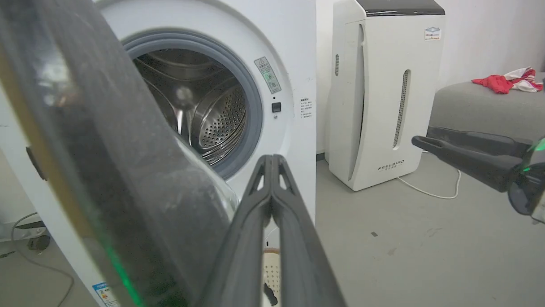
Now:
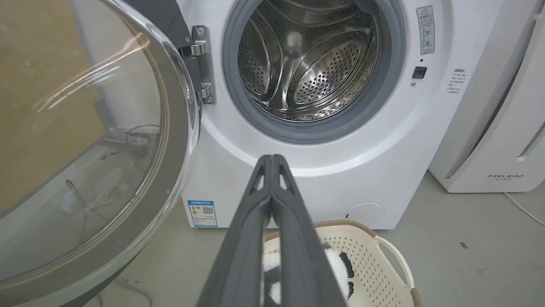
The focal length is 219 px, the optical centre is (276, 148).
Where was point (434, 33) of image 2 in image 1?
[276, 76]
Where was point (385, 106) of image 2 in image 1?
[260, 138]
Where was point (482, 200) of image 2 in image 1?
[381, 189]
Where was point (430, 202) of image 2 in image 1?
[341, 204]
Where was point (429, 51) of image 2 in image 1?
[277, 90]
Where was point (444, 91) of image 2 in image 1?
[300, 117]
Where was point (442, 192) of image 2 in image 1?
[350, 192]
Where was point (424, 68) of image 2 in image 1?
[279, 103]
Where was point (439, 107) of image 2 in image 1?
[302, 130]
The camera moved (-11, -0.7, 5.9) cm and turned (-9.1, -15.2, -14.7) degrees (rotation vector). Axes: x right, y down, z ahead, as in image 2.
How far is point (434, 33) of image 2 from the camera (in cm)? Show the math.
Match in image 1: (276, 76)
Lens distortion: too large to triangulate
Depth ≈ 37.1 cm
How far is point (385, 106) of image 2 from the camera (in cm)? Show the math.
Match in image 1: (260, 138)
Lens distortion: small
Without the rotation = (260, 138) rotated by (9.1, 15.2, 14.7) degrees = (326, 106)
Shift in x = 326 - 385 = -59 px
Pixels from centre = 326 - 276 = 50 px
Depth = (focal length * move right - pixels from centre * move ahead) / shift = (219 * (-11) - 50 * 5.9) / (-59) = (-2409 - 295) / (-59) = -2704 / (-59) = 45.8 cm
